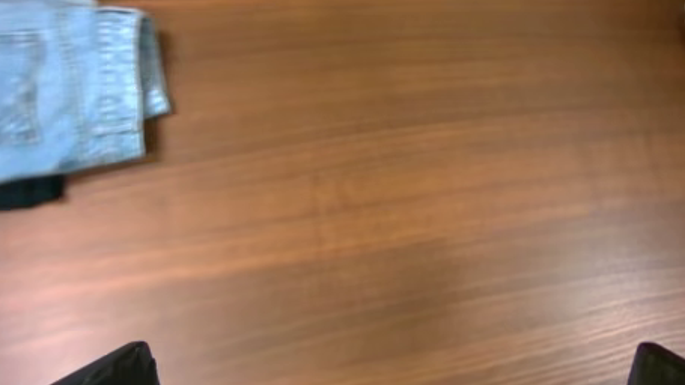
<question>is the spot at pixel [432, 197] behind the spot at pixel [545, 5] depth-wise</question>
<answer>No</answer>
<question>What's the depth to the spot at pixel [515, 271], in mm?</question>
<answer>About 566 mm</answer>
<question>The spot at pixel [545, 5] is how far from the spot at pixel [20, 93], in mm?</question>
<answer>About 701 mm</answer>
